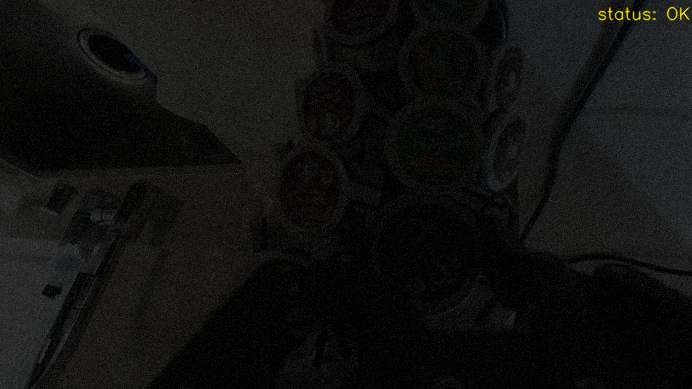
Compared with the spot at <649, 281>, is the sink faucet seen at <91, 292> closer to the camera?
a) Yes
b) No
b

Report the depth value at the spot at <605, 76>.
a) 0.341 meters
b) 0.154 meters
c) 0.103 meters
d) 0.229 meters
a

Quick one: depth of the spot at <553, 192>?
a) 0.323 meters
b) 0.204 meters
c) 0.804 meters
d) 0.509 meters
d

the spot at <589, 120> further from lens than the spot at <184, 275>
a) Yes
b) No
b

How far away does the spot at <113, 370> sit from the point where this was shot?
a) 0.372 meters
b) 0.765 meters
b

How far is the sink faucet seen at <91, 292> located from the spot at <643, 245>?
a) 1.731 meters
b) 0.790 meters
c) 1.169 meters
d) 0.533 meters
b

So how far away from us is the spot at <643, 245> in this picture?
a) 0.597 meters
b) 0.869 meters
a

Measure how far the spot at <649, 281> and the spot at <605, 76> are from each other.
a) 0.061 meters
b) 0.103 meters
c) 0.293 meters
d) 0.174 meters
c

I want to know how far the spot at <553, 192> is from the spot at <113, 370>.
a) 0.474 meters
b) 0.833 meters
b

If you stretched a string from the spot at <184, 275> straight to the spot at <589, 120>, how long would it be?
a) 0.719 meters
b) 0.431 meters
a

